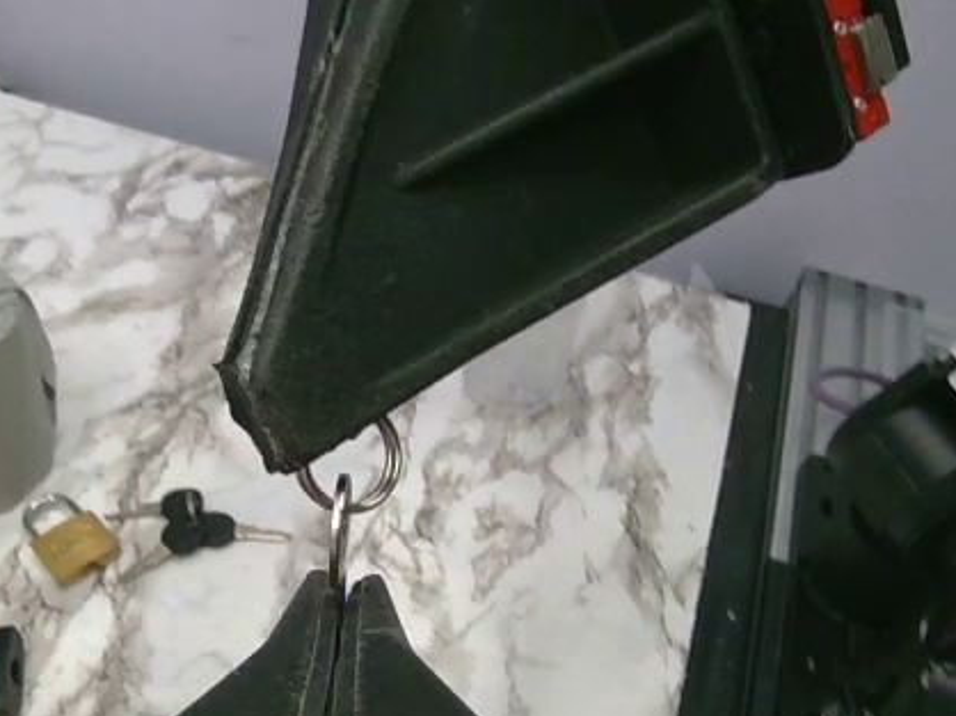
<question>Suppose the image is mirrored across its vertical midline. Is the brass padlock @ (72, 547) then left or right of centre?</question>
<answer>Right</answer>
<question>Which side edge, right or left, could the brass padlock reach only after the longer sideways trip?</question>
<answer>Right</answer>
